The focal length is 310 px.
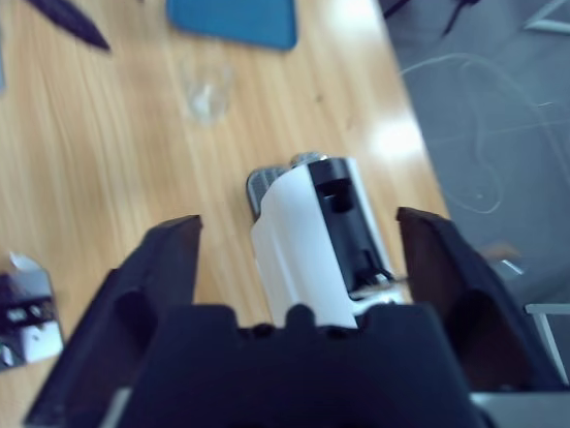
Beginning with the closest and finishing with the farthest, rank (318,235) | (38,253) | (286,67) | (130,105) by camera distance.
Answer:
1. (318,235)
2. (38,253)
3. (130,105)
4. (286,67)

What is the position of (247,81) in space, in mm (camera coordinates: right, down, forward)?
(-68, -240, 575)

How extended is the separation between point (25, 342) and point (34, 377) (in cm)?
4.6

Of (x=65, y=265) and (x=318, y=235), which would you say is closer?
(x=318, y=235)

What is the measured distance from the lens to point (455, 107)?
184.0cm

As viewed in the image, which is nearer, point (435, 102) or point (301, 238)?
point (301, 238)

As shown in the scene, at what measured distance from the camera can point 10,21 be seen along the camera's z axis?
0.476m

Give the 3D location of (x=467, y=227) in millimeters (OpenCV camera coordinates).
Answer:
(994, 76, 1629)

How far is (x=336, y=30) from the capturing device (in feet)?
2.197

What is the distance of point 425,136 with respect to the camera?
5.602 ft

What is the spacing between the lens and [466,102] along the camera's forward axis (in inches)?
73.79

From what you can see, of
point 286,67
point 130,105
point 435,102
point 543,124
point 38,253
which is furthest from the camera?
point 543,124

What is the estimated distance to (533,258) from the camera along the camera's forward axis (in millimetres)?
1713

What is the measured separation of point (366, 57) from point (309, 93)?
0.588 feet

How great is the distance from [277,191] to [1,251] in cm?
37.1

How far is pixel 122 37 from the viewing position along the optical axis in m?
0.523

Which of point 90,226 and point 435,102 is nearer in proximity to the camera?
point 90,226

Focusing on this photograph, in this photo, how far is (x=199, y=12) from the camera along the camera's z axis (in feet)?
1.893

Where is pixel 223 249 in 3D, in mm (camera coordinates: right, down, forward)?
(-97, 56, 485)

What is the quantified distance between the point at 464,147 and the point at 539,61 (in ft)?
4.017

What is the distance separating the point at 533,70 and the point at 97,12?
277.2 cm

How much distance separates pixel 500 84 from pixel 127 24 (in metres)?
2.324

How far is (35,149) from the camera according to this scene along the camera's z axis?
1.461 ft
